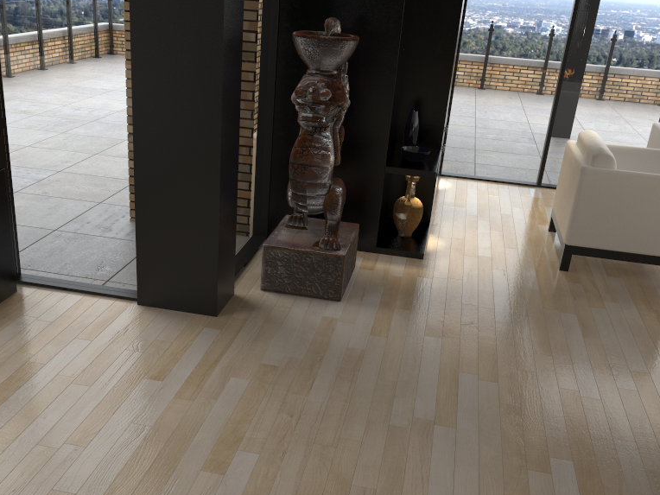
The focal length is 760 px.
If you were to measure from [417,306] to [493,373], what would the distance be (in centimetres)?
87

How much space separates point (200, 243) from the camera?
422 centimetres

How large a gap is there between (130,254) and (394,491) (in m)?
2.25

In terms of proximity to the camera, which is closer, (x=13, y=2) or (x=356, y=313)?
(x=13, y=2)

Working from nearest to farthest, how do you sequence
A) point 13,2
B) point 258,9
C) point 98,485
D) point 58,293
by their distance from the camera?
point 98,485
point 13,2
point 58,293
point 258,9

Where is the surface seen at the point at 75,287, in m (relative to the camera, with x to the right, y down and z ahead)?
(-1.54, 0.24, 4.53)

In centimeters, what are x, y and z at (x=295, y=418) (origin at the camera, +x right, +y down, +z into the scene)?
(-16, 78, 340)

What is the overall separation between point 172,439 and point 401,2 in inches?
127

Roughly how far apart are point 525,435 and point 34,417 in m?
2.20

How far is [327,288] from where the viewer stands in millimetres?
4684

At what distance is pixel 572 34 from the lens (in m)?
7.36

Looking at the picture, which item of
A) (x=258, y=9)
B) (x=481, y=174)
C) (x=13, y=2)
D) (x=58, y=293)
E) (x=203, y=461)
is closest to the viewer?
(x=203, y=461)

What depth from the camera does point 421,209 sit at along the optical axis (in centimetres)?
579

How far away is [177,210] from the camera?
165 inches

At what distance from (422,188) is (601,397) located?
107 inches

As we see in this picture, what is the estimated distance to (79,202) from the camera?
438 centimetres

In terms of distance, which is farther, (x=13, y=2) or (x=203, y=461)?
(x=13, y=2)

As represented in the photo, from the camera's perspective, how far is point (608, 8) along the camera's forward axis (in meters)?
7.30

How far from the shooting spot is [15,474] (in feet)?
9.31

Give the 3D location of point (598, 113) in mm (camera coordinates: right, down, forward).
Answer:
(2540, -1253, 7582)

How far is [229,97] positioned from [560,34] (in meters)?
4.43

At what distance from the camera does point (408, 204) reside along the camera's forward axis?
574cm

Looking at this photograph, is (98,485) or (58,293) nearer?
(98,485)
